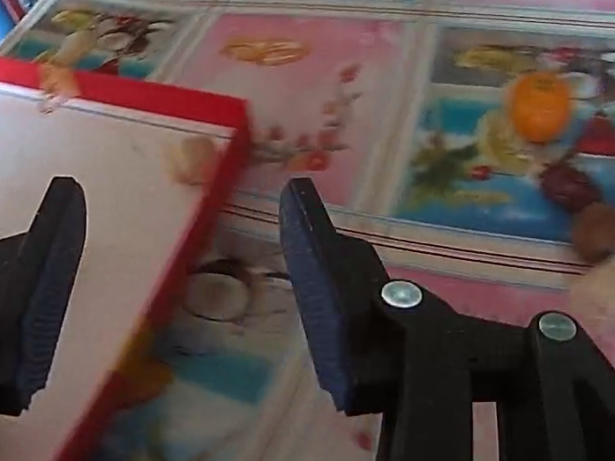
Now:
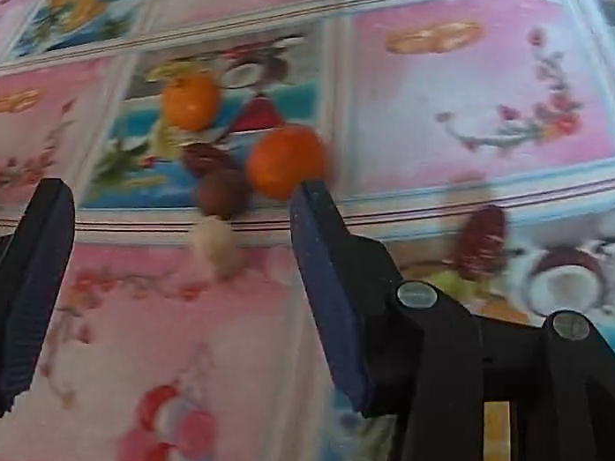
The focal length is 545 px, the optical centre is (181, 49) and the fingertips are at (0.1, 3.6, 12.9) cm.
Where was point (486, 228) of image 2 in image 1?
out of view
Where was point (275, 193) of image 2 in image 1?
out of view
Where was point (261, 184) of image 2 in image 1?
out of view
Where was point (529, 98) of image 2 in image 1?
out of view
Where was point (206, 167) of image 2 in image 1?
[577, 194]
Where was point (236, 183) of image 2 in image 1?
[612, 221]
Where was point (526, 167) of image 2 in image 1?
out of view
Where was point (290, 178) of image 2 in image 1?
out of view
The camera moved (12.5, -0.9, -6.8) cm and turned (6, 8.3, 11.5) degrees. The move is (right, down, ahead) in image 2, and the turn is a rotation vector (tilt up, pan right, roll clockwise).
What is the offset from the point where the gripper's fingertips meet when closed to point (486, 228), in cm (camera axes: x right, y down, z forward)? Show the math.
Match in image 1: out of view, so can't triangulate
Depth by eye ≈ 16.3 cm
Right of the camera ≈ 10.8 cm
Down from the camera ≈ 6.3 cm
Offset = (right, down, depth) - fingertips = (10.8, 6.3, 16.3) - (0.1, 3.6, 12.9) = (10.7, 2.7, 3.4) cm
Between the fingers? no
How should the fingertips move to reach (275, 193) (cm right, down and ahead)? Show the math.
Match in image 1: out of view, so can't triangulate
Depth by eye ≈ 21.6 cm
Right of the camera ≈ 3.9 cm
Down from the camera ≈ 5.9 cm
Offset = (right, down, depth) - fingertips = (3.9, 5.9, 21.6) - (0.1, 3.6, 12.9) = (3.8, 2.3, 8.7) cm
Between the fingers? no
